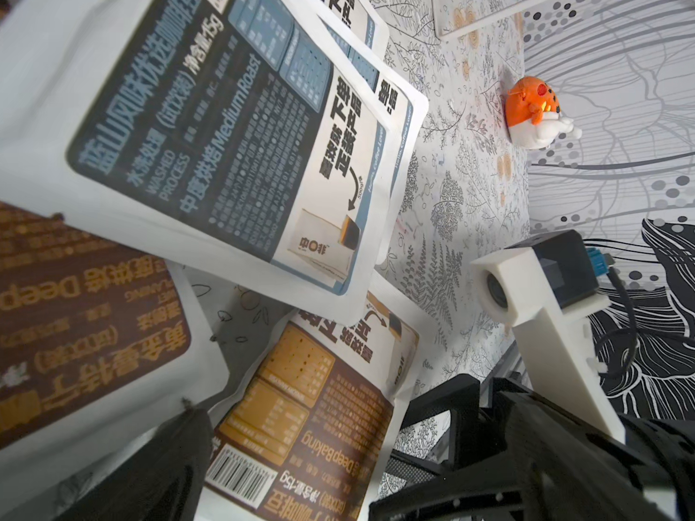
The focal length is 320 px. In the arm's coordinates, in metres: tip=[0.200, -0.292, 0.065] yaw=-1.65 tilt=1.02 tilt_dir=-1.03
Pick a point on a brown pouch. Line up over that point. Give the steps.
Brown pouch: at (313, 421)
Where the gripper would land: (284, 393)
Error right in the image ≈ 0.011 m
Error up in the image ≈ -0.012 m
Image right, in the arm's axes = (cos(yaw), sin(yaw)) = (cos(-1.65), sin(-1.65)) = (-0.079, -0.997)
Image up, in the arm's axes = (-sin(yaw), cos(yaw)) = (0.997, -0.079)
Move = error right × image right + error up × image up = 0.011 × (-0.079, -0.997) + (-0.012) × (0.997, -0.079) = (-0.013, -0.010) m
Goal = tip + move = (0.200, -0.292) + (-0.013, -0.010) = (0.187, -0.302) m
Length of the move = √((-0.013)² + (-0.010)²) = 0.016 m
Lined up before moving (within 0.02 m)? 0.016 < 0.02, so yes
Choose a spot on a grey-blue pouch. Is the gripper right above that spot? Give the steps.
Grey-blue pouch: at (200, 142)
Where the gripper would land: (284, 393)
Error right in the image ≈ -0.036 m
Error up in the image ≈ 0.074 m
Image right, in the arm's axes = (cos(yaw), sin(yaw)) = (cos(-1.65), sin(-1.65)) = (-0.079, -0.997)
Image up, in the arm's axes = (-sin(yaw), cos(yaw)) = (0.997, -0.079)
Move = error right × image right + error up × image up = -0.036 × (-0.079, -0.997) + 0.074 × (0.997, -0.079) = (0.077, 0.030) m
Goal = tip + move = (0.200, -0.292) + (0.077, 0.030) = (0.277, -0.262) m
Length of the move = √(0.077² + 0.030²) = 0.083 m
Lined up (within 0.02 m)? 0.083 ≥ 0.02, so no
